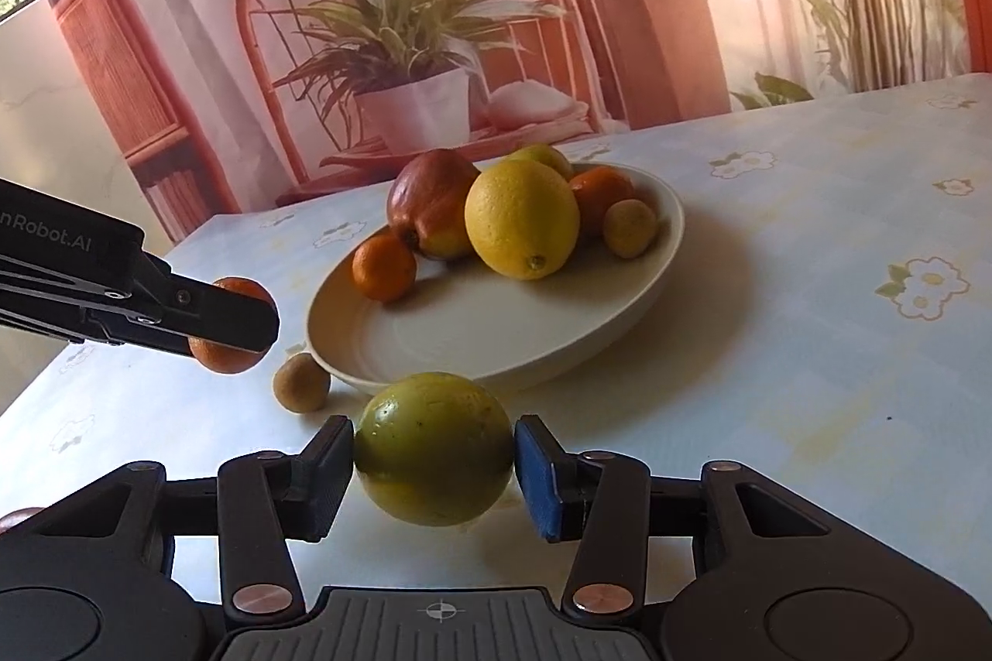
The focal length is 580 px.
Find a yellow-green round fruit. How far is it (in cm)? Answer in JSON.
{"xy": [434, 450], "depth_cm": 12.9}
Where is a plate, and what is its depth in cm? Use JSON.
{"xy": [461, 327], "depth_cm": 27.9}
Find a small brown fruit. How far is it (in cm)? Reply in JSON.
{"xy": [300, 382], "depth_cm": 26.3}
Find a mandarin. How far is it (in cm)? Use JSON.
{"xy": [233, 361], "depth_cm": 20.2}
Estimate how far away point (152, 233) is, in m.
1.06
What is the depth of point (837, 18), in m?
0.40
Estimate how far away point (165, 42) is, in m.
0.66
